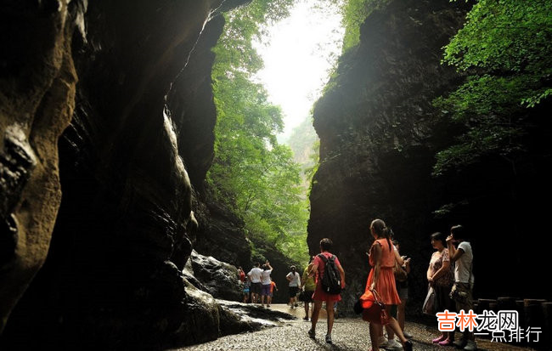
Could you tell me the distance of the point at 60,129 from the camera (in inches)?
106

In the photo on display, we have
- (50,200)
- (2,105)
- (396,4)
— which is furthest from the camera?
(396,4)

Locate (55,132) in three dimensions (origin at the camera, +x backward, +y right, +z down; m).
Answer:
(-2.62, -1.84, -0.36)

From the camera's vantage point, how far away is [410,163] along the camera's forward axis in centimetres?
1472

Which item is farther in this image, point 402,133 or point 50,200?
point 402,133

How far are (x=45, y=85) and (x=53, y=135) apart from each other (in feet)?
1.34

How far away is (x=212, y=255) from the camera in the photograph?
67.9 feet

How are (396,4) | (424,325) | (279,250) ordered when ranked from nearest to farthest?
(424,325) < (396,4) < (279,250)

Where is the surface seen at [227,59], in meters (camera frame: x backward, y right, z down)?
(-18.17, -2.82, -6.71)

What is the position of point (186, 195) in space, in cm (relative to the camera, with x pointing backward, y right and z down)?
(-764, -217, 47)

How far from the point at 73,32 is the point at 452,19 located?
1730 centimetres

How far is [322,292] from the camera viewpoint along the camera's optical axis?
21.6 ft

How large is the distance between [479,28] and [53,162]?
1070 cm

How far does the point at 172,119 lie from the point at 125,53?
4077 millimetres

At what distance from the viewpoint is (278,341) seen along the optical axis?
262 inches

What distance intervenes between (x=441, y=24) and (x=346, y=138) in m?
7.10

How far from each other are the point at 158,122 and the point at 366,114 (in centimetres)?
1321

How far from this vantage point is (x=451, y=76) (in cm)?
1432

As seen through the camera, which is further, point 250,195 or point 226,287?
point 250,195

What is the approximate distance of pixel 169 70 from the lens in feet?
18.7

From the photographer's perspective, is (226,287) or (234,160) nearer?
(226,287)

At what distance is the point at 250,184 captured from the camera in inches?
958

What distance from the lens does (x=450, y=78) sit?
14.3m
